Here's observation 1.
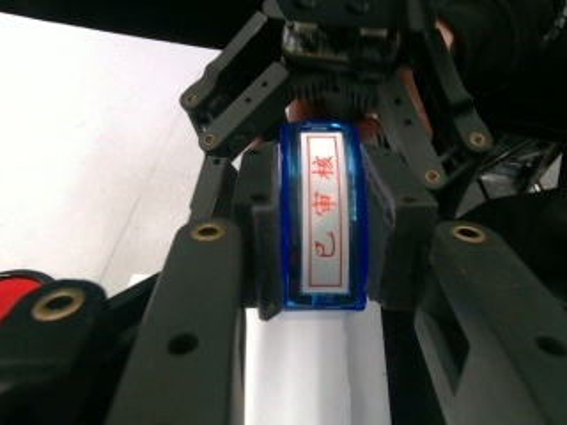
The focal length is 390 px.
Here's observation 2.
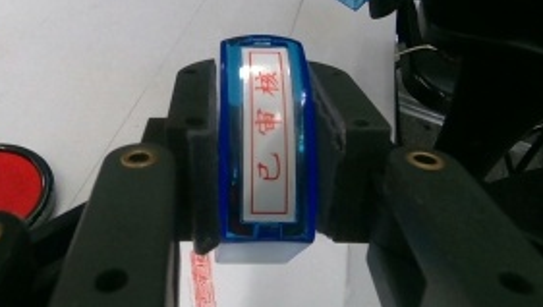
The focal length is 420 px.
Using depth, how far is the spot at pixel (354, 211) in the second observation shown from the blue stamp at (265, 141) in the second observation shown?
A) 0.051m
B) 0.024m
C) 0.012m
B)
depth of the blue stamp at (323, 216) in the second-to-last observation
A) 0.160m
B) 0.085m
B)
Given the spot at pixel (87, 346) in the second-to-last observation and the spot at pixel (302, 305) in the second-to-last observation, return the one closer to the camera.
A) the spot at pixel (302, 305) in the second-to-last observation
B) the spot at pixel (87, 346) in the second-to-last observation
B)
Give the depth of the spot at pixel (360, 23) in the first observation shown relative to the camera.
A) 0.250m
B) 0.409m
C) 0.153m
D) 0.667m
C)
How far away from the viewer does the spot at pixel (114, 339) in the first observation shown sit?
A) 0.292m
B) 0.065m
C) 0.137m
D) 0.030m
B)
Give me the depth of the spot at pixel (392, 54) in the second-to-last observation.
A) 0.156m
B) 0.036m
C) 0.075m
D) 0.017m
A)
